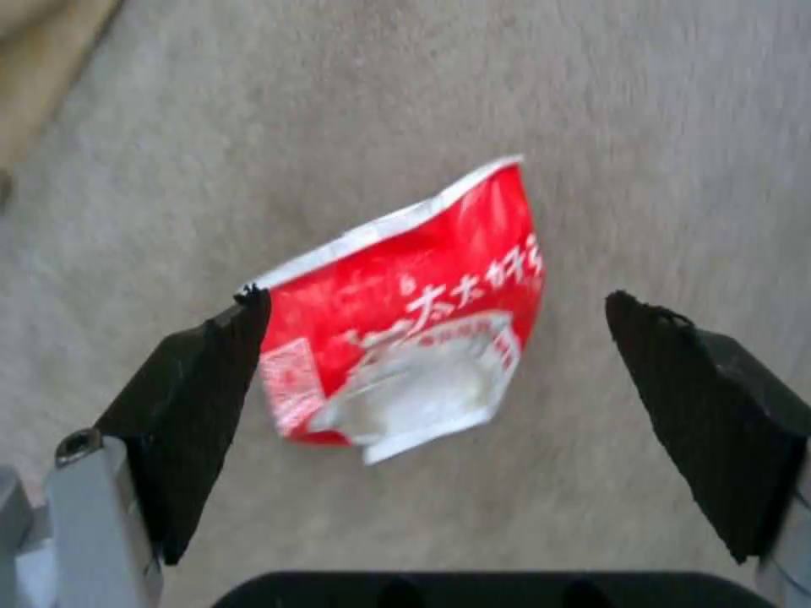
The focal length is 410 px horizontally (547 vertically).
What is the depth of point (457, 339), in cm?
20.8
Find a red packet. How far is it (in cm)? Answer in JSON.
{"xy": [405, 339], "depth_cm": 20.9}
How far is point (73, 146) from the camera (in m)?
0.23
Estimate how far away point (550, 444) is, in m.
0.23
